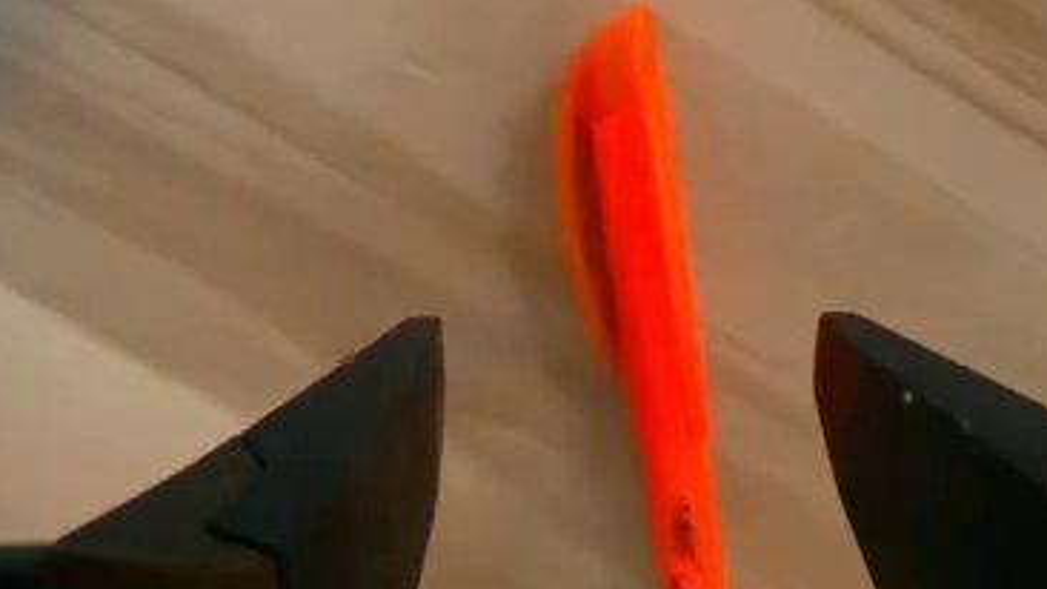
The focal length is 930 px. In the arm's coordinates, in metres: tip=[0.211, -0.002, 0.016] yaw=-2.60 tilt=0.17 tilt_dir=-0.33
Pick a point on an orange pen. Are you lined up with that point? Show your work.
Orange pen: pixel (616, 152)
Spot straight below the gripper: (650, 287)
Gap right in the image ≈ -0.005 m
Gap up in the image ≈ 0.019 m
Image right, in the arm's axes = (cos(yaw), sin(yaw)) = (cos(-2.60), sin(-2.60)) = (-0.857, -0.516)
Image up, in the arm's axes = (-sin(yaw), cos(yaw)) = (0.516, -0.857)
Move = gap right × image right + gap up × image up = -0.005 × (-0.857, -0.516) + 0.019 × (0.516, -0.857) = (0.014, -0.014) m
Goal = tip + move = (0.211, -0.002) + (0.014, -0.014) = (0.225, -0.016) m
Distance to move = √(0.014² + (-0.014)²) = 0.01980 m
Lined up (within 0.02 m)? 0.01980 < 0.02, so yes
